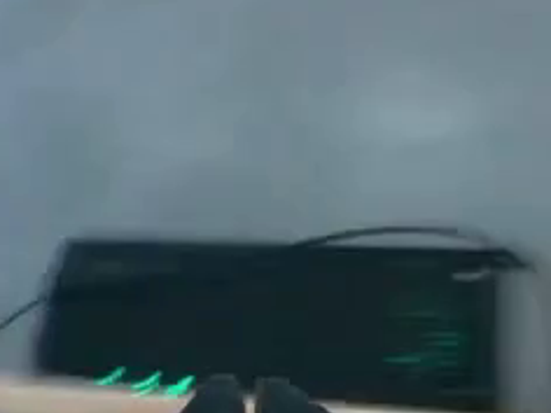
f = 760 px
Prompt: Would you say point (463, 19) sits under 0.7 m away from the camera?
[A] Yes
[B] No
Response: [B]

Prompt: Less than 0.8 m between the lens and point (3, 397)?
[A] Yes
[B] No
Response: [A]

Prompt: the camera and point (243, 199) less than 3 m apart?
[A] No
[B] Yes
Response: [B]

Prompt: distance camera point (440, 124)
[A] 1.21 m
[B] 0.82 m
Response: [A]

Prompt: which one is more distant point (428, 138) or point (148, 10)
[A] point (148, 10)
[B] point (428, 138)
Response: [A]

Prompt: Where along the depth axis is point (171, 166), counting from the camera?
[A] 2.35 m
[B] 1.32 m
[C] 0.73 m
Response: [B]

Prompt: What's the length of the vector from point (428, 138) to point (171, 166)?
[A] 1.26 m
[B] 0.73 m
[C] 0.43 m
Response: [C]

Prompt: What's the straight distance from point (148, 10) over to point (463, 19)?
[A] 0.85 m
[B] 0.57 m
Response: [B]

